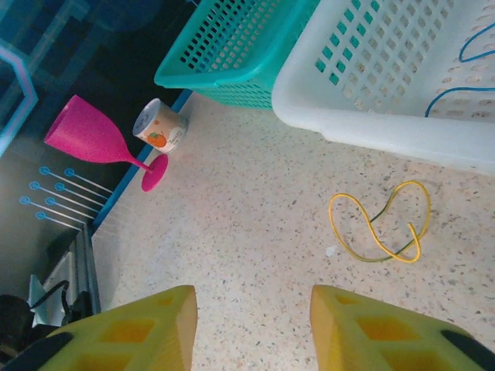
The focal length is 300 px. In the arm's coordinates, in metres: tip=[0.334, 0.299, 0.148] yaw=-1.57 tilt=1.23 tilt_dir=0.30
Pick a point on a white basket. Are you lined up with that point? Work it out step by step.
White basket: pixel (379, 58)
Where the gripper would land if lowered straight down: (401, 357)
Offset right in the picture ≈ 0.060 m, after correcting for the viewing angle (in raw pixels, the point is left of the landing spot)
Offset up in the picture ≈ 0.180 m
Picture right, in the arm's axes = (cos(yaw), sin(yaw)) = (cos(-1.57), sin(-1.57)) = (0.001, -1.000)
Picture up, in the arm's axes = (-sin(yaw), cos(yaw)) = (1.000, 0.001)
Move = offset right · picture right + offset up · picture up = 0.060 · (0.001, -1.000) + 0.180 · (1.000, 0.001) = (0.180, -0.060) m
Goal = tip + move = (0.334, 0.299) + (0.180, -0.060) = (0.514, 0.239) m
Length of the move = √(0.180² + (-0.060)²) = 0.190 m
Lined up (within 0.02 m)? 0.190 ≥ 0.02, so no
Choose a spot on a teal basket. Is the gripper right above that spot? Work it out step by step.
Teal basket: pixel (229, 53)
Where the gripper would land if lowered straight down: (401, 357)
Offset right in the picture ≈ -0.111 m
Offset up in the picture ≈ 0.410 m
Picture right, in the arm's axes = (cos(yaw), sin(yaw)) = (cos(-1.57), sin(-1.57)) = (0.001, -1.000)
Picture up, in the arm's axes = (-sin(yaw), cos(yaw)) = (1.000, 0.001)
Move = offset right · picture right + offset up · picture up = -0.111 · (0.001, -1.000) + 0.410 · (1.000, 0.001) = (0.410, 0.111) m
Goal = tip + move = (0.334, 0.299) + (0.410, 0.111) = (0.744, 0.410) m
Length of the move = √(0.410² + 0.111²) = 0.425 m
Lined up (within 0.02 m)? 0.425 ≥ 0.02, so no
